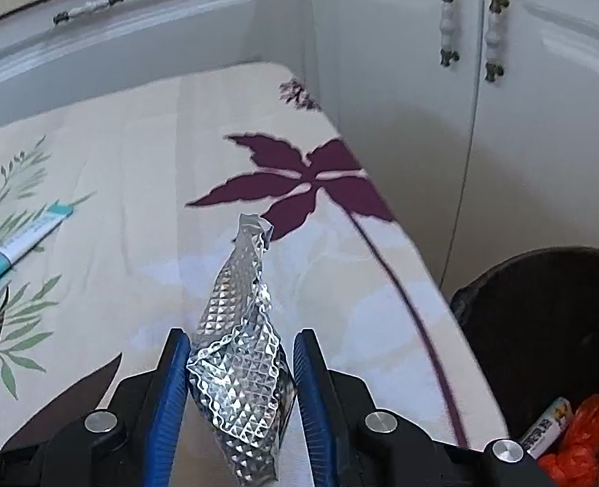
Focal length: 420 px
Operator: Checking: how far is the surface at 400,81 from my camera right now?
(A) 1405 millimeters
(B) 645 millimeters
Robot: (B) 645 millimeters
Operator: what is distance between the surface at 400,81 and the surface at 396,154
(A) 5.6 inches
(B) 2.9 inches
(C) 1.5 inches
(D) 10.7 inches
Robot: (A) 5.6 inches
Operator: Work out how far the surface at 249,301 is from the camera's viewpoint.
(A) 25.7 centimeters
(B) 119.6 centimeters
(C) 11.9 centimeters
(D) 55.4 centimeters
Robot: (C) 11.9 centimeters
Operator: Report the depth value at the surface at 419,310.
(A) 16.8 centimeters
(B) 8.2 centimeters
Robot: (A) 16.8 centimeters
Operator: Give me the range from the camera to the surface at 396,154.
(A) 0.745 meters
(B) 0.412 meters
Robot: (A) 0.745 meters
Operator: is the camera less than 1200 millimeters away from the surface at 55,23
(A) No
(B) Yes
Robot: (B) Yes
